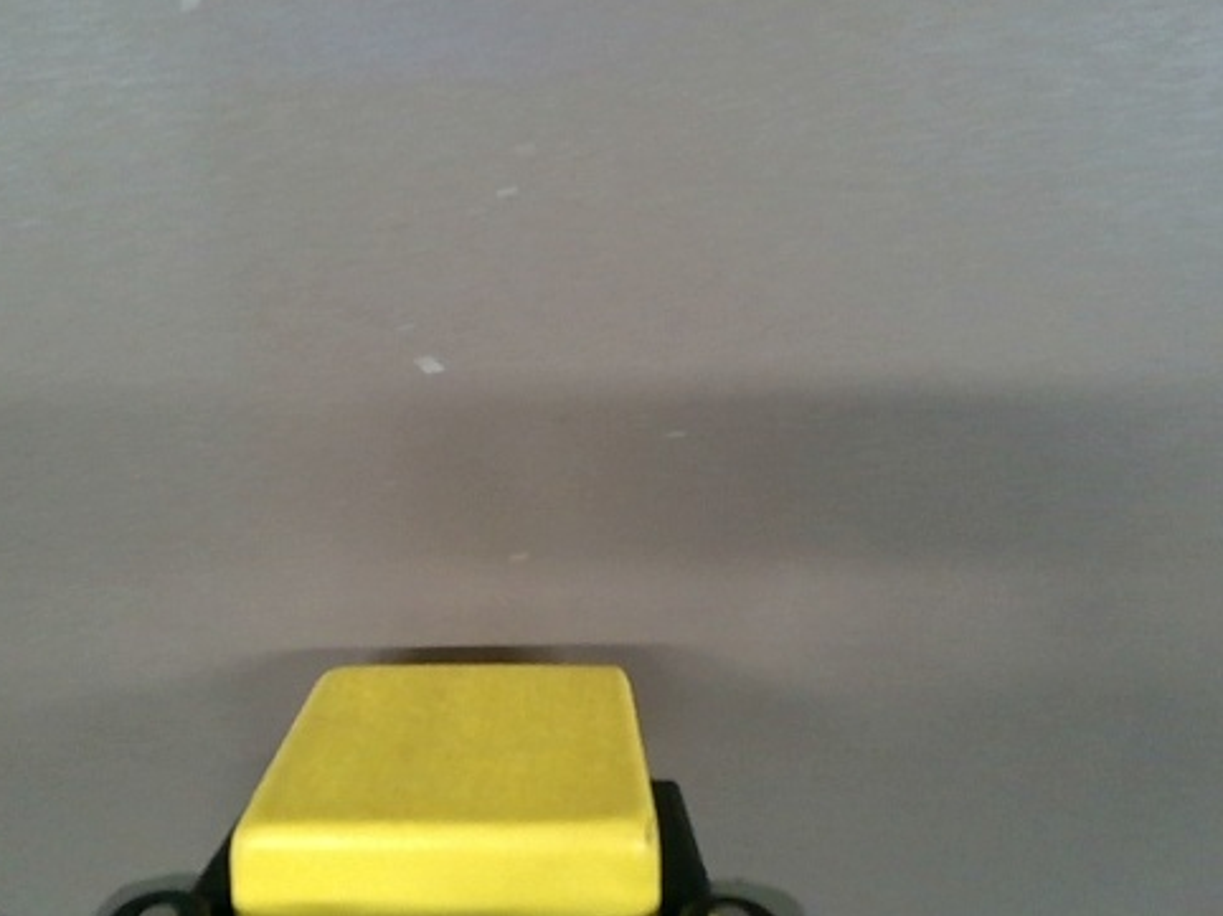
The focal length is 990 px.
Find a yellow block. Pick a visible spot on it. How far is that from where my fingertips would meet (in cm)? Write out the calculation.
Where the fingertips would meet: at (477, 835), depth ≈ 16.4 cm
Yellow block: at (447, 836), depth ≈ 11.5 cm
Forward = object depth - fingertip depth = 11.5 - 16.4 = -4.9 cm
Right of the fingertips ≈ 0.0 cm
Down from the fingertips ≈ -1.8 cm
Straight-line distance = √(forward² + right² + down²) = √((-4.9)² + 0.0² + (-1.8)²) = 5.2 cm
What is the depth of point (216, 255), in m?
0.159
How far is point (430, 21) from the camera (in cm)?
15.2
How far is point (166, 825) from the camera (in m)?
0.181
